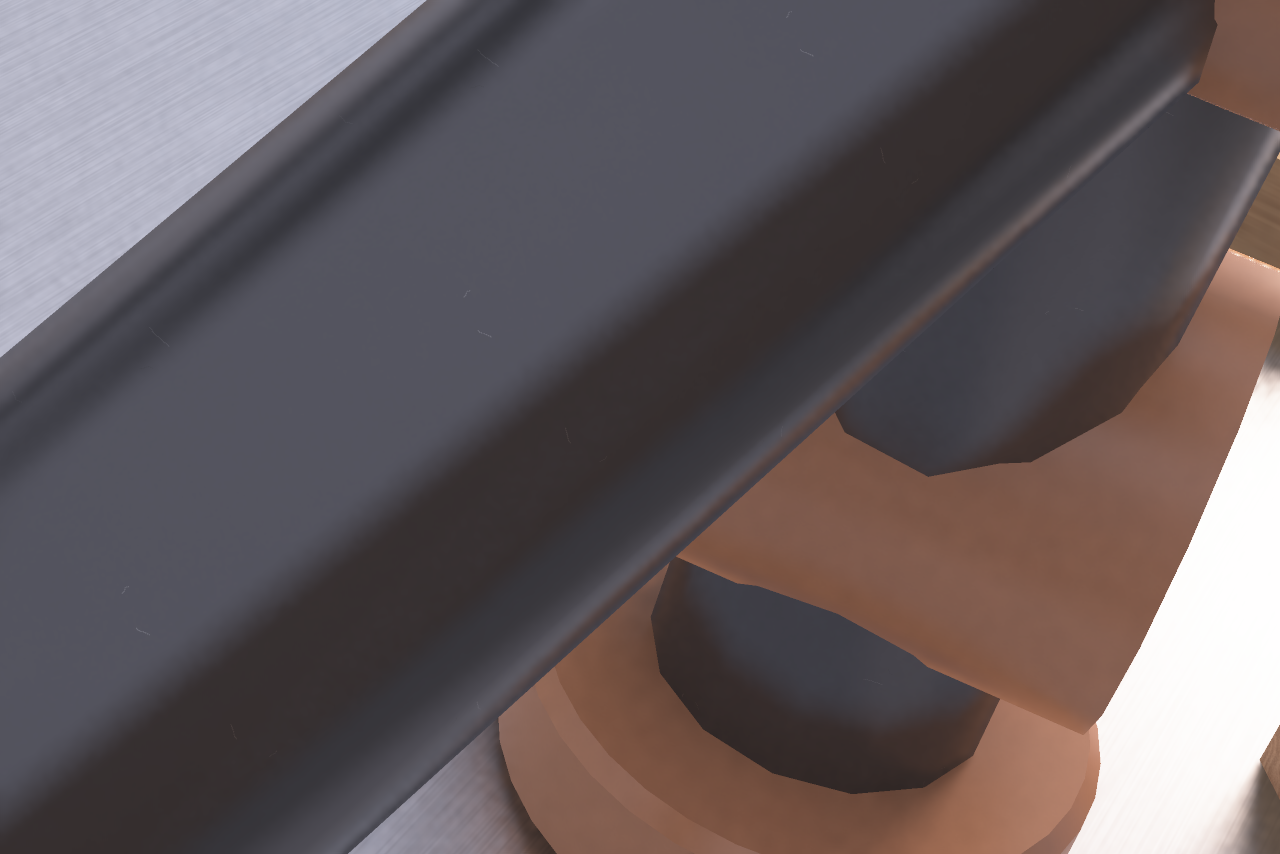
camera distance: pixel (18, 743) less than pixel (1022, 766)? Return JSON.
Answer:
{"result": true}
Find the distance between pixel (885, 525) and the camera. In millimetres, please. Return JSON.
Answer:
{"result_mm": 489}
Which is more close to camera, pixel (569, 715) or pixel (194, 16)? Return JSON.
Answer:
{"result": "pixel (569, 715)"}
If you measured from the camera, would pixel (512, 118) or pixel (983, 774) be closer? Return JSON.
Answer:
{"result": "pixel (512, 118)"}
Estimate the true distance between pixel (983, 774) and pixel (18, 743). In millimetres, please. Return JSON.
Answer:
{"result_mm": 308}
